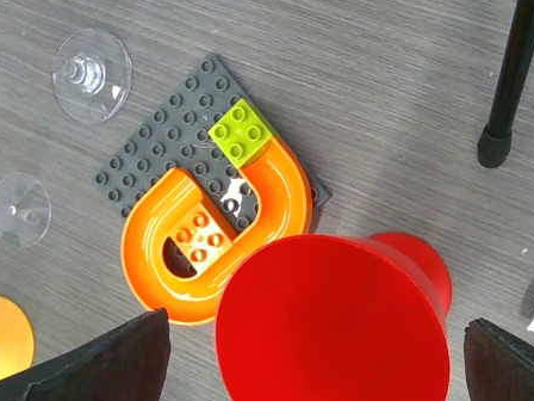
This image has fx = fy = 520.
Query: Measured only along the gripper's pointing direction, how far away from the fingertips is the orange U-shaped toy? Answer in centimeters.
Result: 16.1cm
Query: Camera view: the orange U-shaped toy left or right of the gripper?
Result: left
